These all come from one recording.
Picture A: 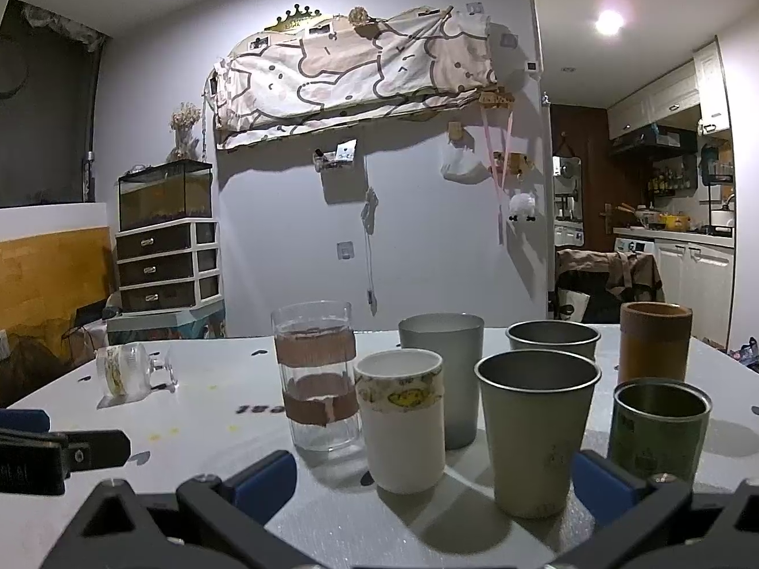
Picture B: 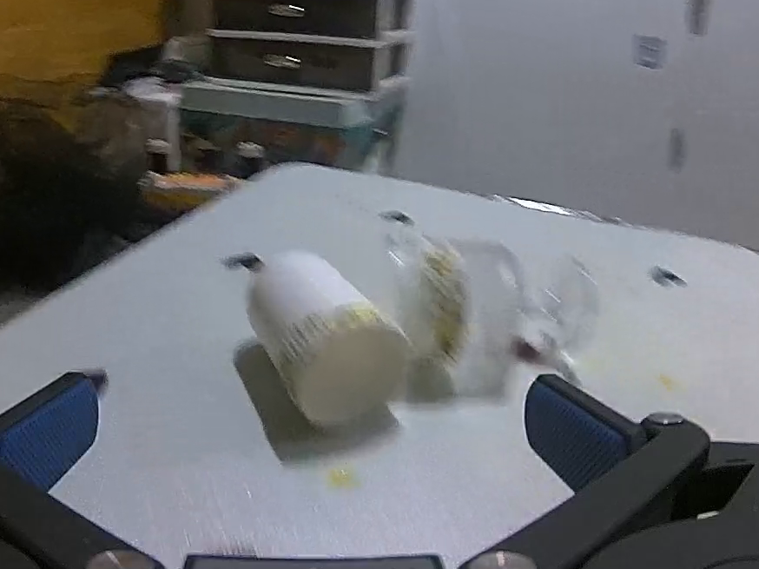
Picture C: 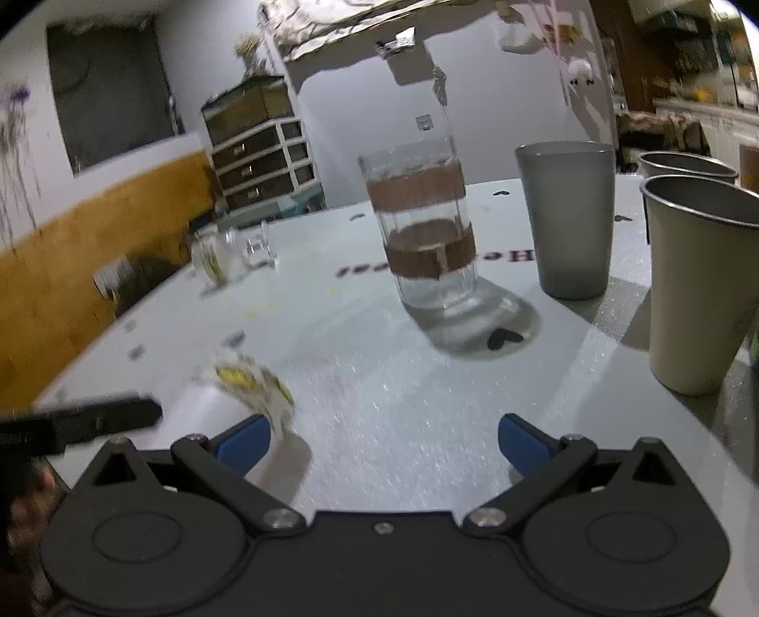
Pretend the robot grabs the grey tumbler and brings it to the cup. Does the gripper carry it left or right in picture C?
Left

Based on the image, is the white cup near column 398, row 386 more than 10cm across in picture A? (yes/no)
No

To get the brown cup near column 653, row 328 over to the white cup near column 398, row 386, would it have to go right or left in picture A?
Left

